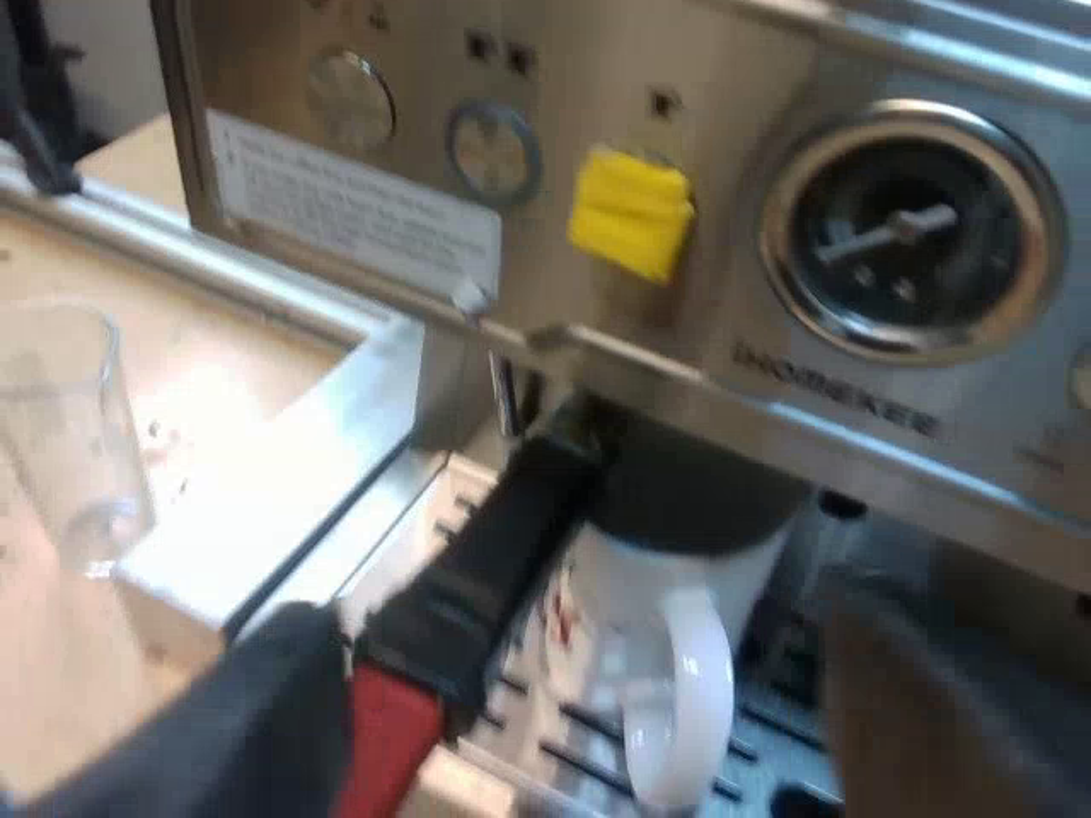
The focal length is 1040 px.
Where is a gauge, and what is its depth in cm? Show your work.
Pixel: (911, 242)
Edge pixels: (787, 302), (1040, 171)
Size in the image = sqrt((1040 - 787)^2 + (302 - 171)^2) = 285 px
Real size ≈ 4.6 cm
Depth = focal length * real size / size in the image = 1040 * 4.6 / 285 = 16.8 cm
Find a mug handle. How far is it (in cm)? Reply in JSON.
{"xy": [679, 759], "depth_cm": 28.5}
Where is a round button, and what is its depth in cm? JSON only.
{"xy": [350, 101], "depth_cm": 20.0}
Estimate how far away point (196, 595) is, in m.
0.386
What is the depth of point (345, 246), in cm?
22.8
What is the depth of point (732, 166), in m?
0.176
